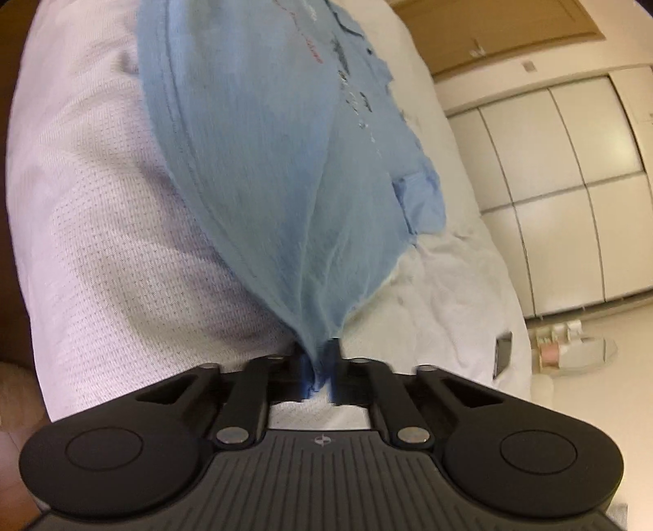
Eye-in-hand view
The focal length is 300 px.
[request] Tell me how far into the scene the spot at pixel (498, 112) sits, measured from the camera.
[reply] The spot at pixel (498, 112) is at a depth of 67.4 inches.
[request] Range to the spot at pixel (202, 193)?
[reply] From the viewpoint of this photo, the spot at pixel (202, 193) is 4.5 inches away.
[request] how much farther is the spot at pixel (422, 88) compared to the spot at pixel (163, 335)
[reply] The spot at pixel (422, 88) sits deeper in the scene than the spot at pixel (163, 335), by 27.5 inches.
[request] Please report how much more distance separates the camera from the spot at pixel (574, 163) than from the spot at pixel (214, 113).
[reply] The additional distance from the camera to the spot at pixel (574, 163), beyond the spot at pixel (214, 113), is 53.7 inches.
[request] Depth to the spot at pixel (545, 141), please.
[reply] The spot at pixel (545, 141) has a depth from the camera of 61.7 inches.
[request] Judging from the image, how far is the spot at pixel (545, 141) from the spot at pixel (202, 193)?
[reply] The 3D distance between the spot at pixel (545, 141) and the spot at pixel (202, 193) comes to 91.7 inches.
[request] If you stretched a string from the spot at pixel (498, 112) straight to the spot at pixel (214, 113), how long would it be?
[reply] Measured in 3D, the distance from the spot at pixel (498, 112) to the spot at pixel (214, 113) is 92.1 inches.
